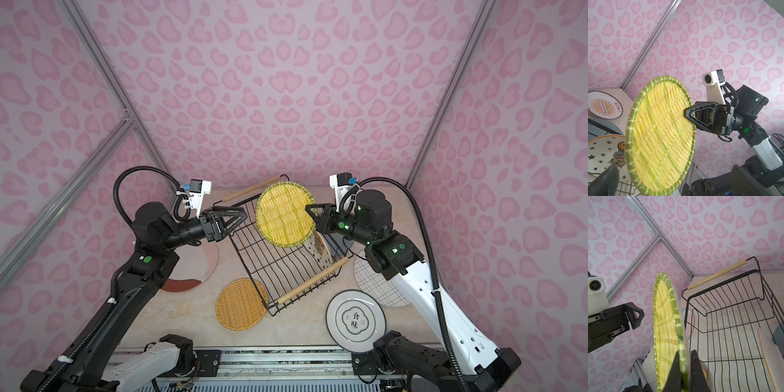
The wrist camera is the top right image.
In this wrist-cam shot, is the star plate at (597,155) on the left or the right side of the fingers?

left

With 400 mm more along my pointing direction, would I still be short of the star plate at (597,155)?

no

